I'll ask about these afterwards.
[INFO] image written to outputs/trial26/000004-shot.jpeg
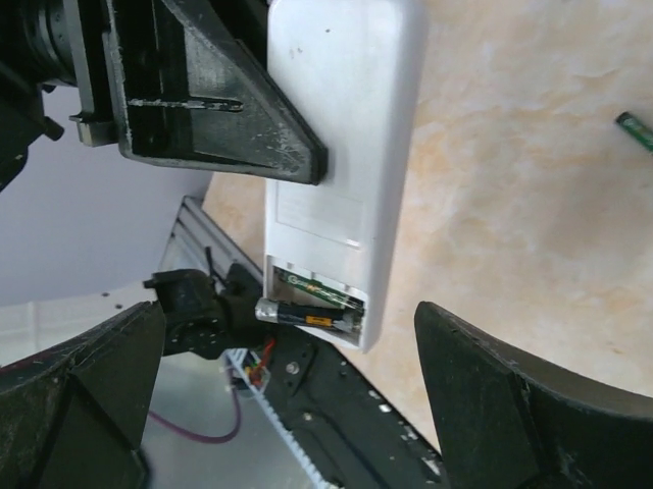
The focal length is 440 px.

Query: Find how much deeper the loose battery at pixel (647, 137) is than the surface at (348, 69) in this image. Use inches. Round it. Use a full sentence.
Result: From the viewpoint, the loose battery at pixel (647, 137) is farther than the surface at (348, 69) by approximately 6 in.
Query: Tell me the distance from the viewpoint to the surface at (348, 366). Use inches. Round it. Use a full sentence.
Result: Seen from the camera, the surface at (348, 366) lies at a depth of 18 in.
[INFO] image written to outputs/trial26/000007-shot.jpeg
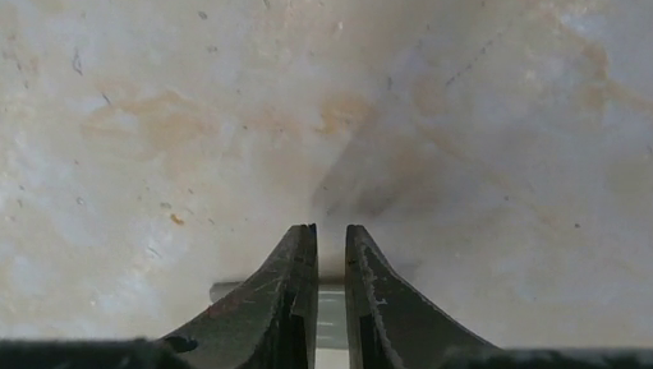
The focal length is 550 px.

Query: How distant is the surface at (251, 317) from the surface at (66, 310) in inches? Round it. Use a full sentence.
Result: The actual distance between the surface at (66, 310) and the surface at (251, 317) is close to 6 in.
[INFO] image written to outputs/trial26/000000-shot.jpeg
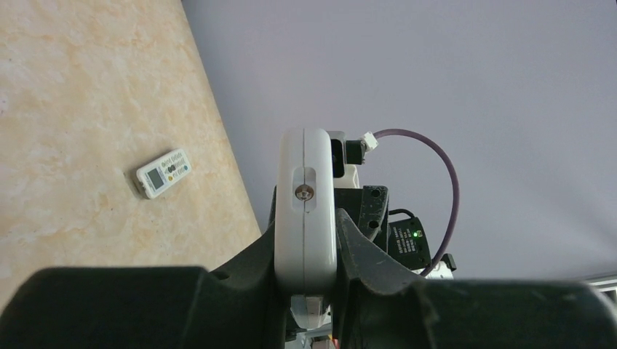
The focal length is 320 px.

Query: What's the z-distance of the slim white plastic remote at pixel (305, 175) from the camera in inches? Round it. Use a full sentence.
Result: The image puts the slim white plastic remote at pixel (305, 175) at a depth of 4 in.
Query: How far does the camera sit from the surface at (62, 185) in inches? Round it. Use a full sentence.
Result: Along the camera's viewing axis, the surface at (62, 185) is 14 in out.
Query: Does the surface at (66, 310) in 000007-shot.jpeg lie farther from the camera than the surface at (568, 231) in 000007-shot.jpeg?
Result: Yes.
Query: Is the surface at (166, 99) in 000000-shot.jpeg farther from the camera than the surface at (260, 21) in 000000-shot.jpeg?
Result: No.
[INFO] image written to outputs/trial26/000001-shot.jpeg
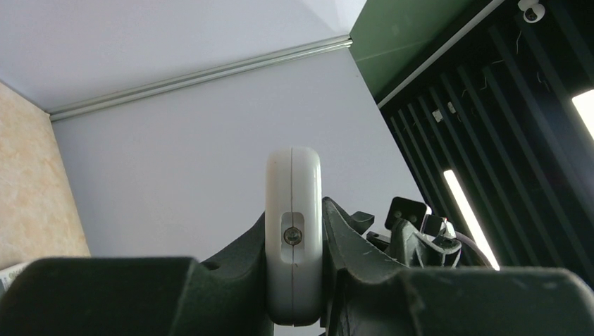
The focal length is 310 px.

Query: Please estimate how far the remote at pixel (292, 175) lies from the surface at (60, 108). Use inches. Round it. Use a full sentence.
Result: distance from the remote at pixel (292, 175) to the surface at (60, 108) is roughly 39 in
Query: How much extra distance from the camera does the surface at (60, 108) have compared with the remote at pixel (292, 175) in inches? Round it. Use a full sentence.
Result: The front-to-back separation from the remote at pixel (292, 175) back to the surface at (60, 108) is 29 in.
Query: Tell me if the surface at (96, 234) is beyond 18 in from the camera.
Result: Yes.
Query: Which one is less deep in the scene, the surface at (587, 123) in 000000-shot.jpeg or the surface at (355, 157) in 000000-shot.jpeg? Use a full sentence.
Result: In the depth comparison of the surface at (587, 123) in 000000-shot.jpeg and the surface at (355, 157) in 000000-shot.jpeg, the closer one is the surface at (355, 157) in 000000-shot.jpeg.
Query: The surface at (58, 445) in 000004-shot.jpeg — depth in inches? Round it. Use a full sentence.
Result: The surface at (58, 445) in 000004-shot.jpeg has a depth from the camera of 3 in.
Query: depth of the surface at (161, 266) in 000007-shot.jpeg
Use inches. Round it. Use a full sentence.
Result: The z-distance from the camera to the surface at (161, 266) in 000007-shot.jpeg is 7 in.
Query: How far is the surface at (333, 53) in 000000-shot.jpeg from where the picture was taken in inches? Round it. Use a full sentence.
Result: Along the camera's viewing axis, the surface at (333, 53) in 000000-shot.jpeg is 31 in out.
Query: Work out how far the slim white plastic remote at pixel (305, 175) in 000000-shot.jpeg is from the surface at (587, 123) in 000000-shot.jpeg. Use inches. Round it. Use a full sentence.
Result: Measured in 3D, the distance from the slim white plastic remote at pixel (305, 175) in 000000-shot.jpeg to the surface at (587, 123) in 000000-shot.jpeg is 36 in.
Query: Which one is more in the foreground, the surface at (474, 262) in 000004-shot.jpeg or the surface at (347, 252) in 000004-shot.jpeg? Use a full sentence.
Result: Comparing how far the surface at (474, 262) in 000004-shot.jpeg and the surface at (347, 252) in 000004-shot.jpeg are from the camera, the nearer is the surface at (347, 252) in 000004-shot.jpeg.
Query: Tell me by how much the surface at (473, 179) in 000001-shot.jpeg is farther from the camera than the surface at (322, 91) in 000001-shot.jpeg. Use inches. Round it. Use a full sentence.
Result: Behind the surface at (322, 91) in 000001-shot.jpeg, at a greater camera distance, sits the surface at (473, 179) in 000001-shot.jpeg, by 45 in.
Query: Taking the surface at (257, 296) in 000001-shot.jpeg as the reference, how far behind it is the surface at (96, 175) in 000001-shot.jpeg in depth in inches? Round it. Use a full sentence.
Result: The surface at (96, 175) in 000001-shot.jpeg sits deeper in the scene than the surface at (257, 296) in 000001-shot.jpeg, by 30 in.
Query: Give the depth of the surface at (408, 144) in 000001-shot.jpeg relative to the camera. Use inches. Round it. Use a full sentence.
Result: Relative to the camera, the surface at (408, 144) in 000001-shot.jpeg sits at a depth of 109 in.
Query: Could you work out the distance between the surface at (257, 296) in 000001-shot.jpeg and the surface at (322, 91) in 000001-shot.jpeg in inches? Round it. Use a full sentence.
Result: As the crow flies, the surface at (257, 296) in 000001-shot.jpeg to the surface at (322, 91) in 000001-shot.jpeg is 39 in.
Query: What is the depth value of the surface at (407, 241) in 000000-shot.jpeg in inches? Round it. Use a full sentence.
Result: In camera coordinates, the surface at (407, 241) in 000000-shot.jpeg has a depth of 13 in.
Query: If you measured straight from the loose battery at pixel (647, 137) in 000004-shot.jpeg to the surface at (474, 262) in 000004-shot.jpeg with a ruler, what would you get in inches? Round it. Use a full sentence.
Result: The segment joining the loose battery at pixel (647, 137) in 000004-shot.jpeg and the surface at (474, 262) in 000004-shot.jpeg has a length of 6 in.
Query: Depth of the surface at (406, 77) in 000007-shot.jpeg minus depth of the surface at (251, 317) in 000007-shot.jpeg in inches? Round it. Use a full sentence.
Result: The additional distance from the camera to the surface at (406, 77) in 000007-shot.jpeg, beyond the surface at (251, 317) in 000007-shot.jpeg, is 2 in.
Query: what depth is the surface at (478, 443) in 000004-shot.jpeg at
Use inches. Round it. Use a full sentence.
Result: The z-distance from the camera to the surface at (478, 443) in 000004-shot.jpeg is 4 in.
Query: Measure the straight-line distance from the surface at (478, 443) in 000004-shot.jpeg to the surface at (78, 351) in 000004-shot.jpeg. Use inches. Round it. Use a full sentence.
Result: The straight-line distance between the surface at (478, 443) in 000004-shot.jpeg and the surface at (78, 351) in 000004-shot.jpeg is 4 in.
